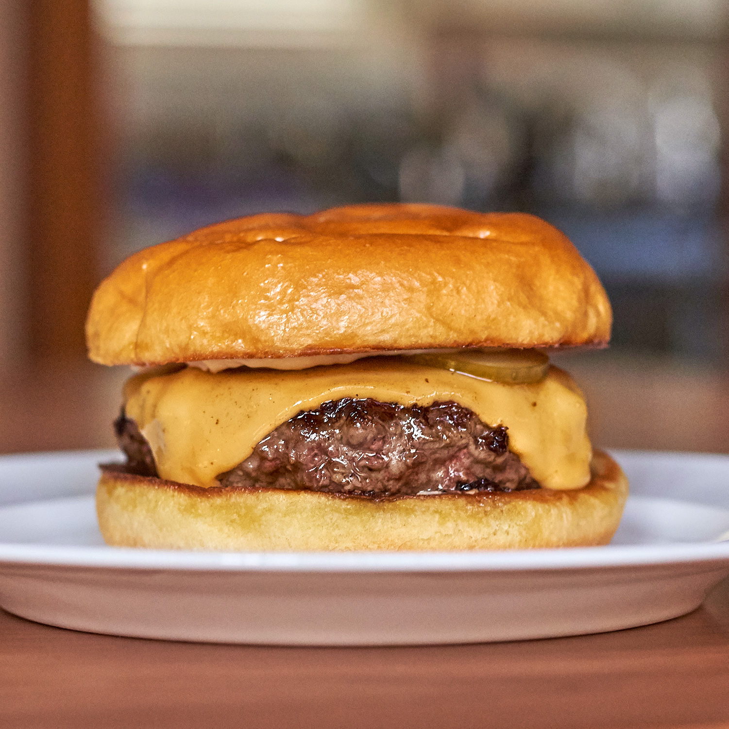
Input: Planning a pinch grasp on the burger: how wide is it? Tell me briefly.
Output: Something like 9.9 cm.
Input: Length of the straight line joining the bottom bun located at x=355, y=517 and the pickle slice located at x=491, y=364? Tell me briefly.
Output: Around 4.5 cm, point to point.
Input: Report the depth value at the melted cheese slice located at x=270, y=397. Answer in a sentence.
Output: I'd say 30.5 cm.
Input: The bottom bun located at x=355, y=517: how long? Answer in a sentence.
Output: My estimate is 10.6 cm.
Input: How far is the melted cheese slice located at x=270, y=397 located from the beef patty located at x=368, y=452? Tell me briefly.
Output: About 2.3 cm, straight-line.
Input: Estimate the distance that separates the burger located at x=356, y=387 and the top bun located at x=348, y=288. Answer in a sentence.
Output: I get 2.2 cm.
